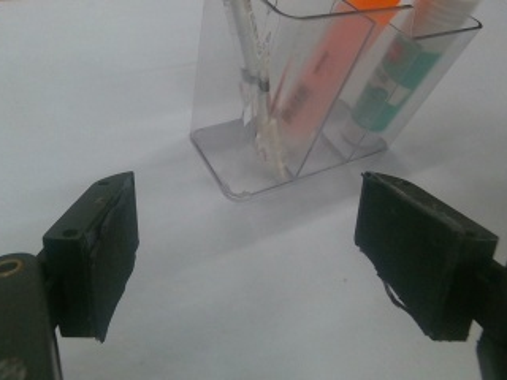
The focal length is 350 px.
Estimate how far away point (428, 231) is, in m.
0.077
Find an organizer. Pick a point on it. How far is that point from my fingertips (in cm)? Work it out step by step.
Where the fingertips would meet: pixel (243, 196), depth ≈ 11.2 cm
Organizer: pixel (320, 151), depth ≈ 19.0 cm
Ahead = object depth - fingertip depth = 19.0 - 11.2 = 7.8 cm
Right of the fingertips ≈ 5.0 cm
Down from the fingertips ≈ -2.4 cm
Total distance = sqrt(ahead^2 + right^2 + down^2) = sqrt(7.8^2 + 5.0^2 + (-2.4)^2) = 9.6 cm
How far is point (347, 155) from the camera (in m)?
0.213
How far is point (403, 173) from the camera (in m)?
0.223
